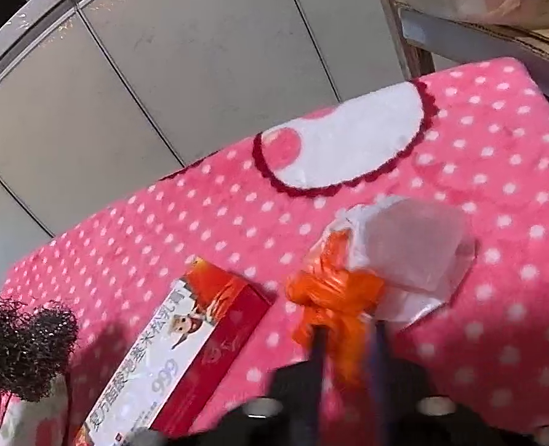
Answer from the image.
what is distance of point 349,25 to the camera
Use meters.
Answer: 0.765 m.
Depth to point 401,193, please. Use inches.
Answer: 7.0 in.
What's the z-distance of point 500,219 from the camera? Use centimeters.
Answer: 14.1 cm.
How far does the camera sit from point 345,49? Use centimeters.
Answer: 79.8 cm.
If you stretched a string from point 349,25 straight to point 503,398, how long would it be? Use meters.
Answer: 0.842 m.
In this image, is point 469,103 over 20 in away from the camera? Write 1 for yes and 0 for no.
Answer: 0
